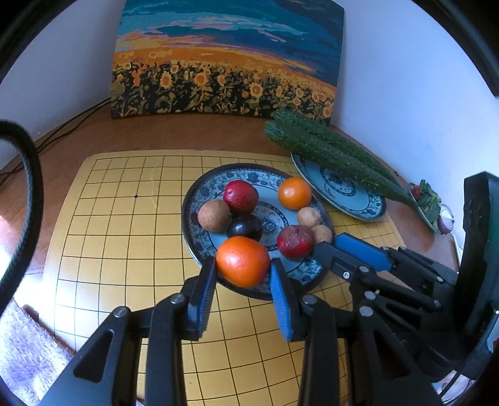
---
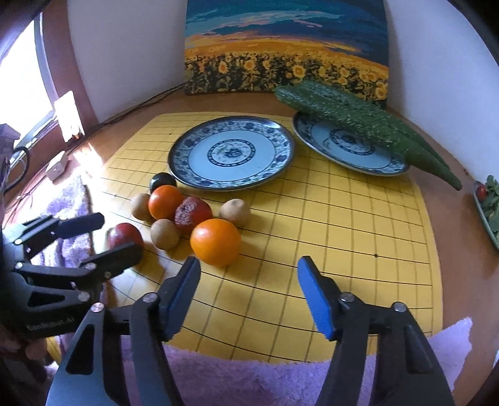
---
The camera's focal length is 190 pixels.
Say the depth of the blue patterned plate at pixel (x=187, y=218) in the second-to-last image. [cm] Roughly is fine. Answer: 15
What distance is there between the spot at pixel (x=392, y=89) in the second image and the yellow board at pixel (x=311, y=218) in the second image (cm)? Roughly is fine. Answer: 48
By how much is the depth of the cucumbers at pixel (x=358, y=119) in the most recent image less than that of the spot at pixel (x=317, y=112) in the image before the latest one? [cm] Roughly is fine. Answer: 20
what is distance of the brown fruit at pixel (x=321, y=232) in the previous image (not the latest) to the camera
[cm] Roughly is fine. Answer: 16
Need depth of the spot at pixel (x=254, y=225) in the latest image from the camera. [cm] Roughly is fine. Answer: 16
